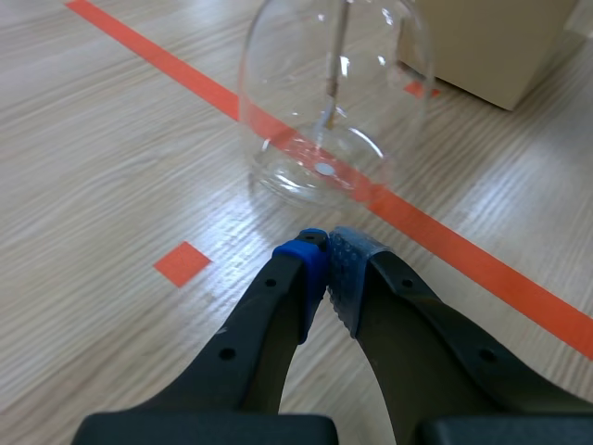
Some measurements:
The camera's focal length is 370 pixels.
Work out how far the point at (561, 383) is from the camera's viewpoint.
14.6 cm
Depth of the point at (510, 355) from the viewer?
8.1 cm
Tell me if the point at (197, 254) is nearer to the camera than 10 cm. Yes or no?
no
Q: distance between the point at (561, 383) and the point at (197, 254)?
16.7 cm
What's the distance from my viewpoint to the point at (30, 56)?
28.7 cm
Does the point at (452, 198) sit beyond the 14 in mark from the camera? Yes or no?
no
